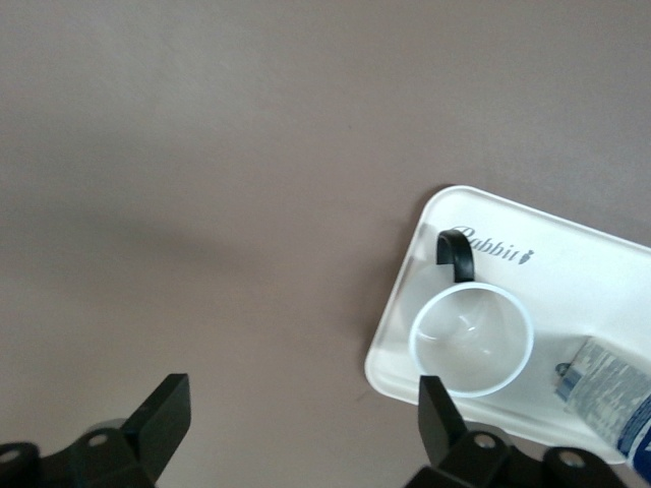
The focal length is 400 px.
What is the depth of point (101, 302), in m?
0.396
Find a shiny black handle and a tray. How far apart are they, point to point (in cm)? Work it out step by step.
Shiny black handle: at (453, 246), depth ≈ 30.3 cm
Tray: at (582, 279), depth ≈ 37.8 cm
Difference across the image ≈ 15.3 cm
Depth difference = 37.8 - 30.3 = 7.5 cm
Distance = √(difference across the image² + depth difference²) = √(15.3² + 7.5²) = 17.0 cm
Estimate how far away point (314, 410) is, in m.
0.416
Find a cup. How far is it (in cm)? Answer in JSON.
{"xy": [471, 336], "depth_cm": 38.8}
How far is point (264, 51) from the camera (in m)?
0.345
